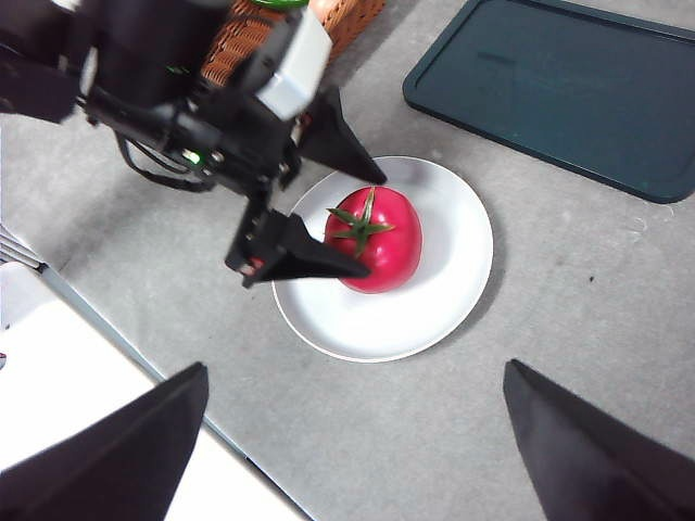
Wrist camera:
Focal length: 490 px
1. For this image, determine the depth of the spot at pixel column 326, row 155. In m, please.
0.362 metres
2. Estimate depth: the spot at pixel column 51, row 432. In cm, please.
43.5 centimetres
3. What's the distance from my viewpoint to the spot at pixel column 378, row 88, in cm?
49.7 centimetres
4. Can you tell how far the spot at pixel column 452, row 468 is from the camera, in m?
0.334 metres
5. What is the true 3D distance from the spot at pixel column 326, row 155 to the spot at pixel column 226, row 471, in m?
0.253 metres
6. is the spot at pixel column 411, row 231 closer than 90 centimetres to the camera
yes
